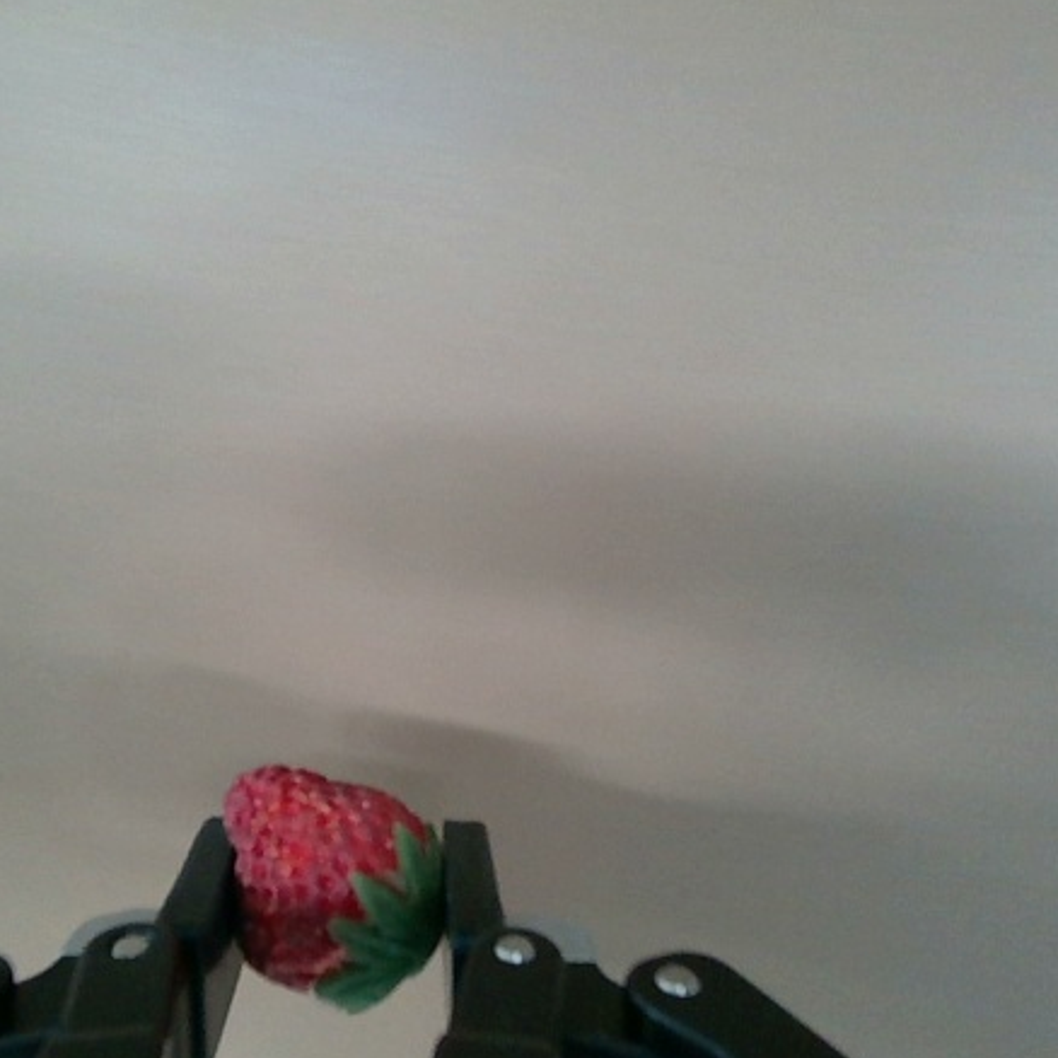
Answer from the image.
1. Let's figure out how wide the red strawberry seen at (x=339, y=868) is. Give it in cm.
2.9
